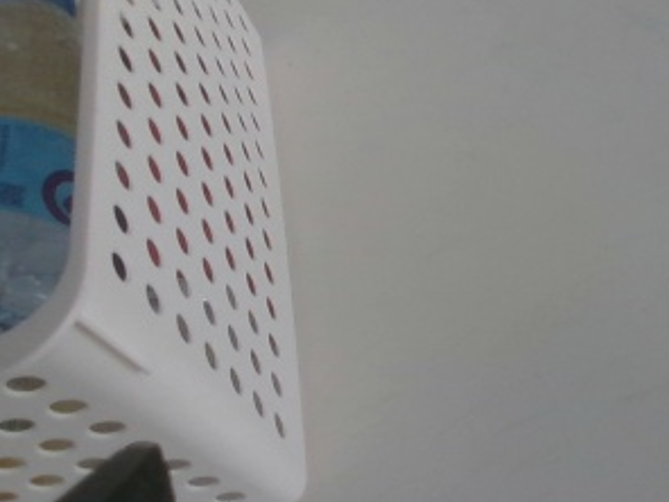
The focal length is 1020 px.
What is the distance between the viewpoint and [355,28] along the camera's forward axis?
0.457 metres

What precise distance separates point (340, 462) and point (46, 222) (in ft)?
0.388

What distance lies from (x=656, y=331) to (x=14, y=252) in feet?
0.643

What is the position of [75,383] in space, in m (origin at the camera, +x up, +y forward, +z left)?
(-0.030, 0.246, 0.059)

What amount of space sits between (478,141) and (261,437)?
0.146m

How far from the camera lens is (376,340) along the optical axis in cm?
35.7

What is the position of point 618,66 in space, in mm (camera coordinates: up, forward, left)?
(70, 377, -107)

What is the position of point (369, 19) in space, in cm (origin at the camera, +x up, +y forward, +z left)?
(10.3, 45.6, -1.6)

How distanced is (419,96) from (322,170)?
0.050m

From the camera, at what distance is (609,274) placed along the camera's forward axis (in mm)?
329

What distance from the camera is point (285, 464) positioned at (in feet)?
1.068

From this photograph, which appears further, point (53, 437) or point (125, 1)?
point (125, 1)

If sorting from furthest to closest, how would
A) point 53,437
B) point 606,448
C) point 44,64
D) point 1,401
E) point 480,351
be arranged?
point 44,64, point 480,351, point 606,448, point 53,437, point 1,401

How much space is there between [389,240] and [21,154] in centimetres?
12.8

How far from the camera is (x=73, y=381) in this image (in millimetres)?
246

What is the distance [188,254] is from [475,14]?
193mm

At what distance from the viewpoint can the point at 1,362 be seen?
23.2 cm

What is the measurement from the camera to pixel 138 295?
0.854 feet

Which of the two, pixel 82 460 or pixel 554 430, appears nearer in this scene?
pixel 82 460

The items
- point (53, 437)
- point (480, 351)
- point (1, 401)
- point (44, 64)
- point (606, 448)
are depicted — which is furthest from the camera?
point (44, 64)

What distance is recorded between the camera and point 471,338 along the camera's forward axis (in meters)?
0.339

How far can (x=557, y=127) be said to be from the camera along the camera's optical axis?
0.375m

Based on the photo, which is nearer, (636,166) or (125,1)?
(125,1)
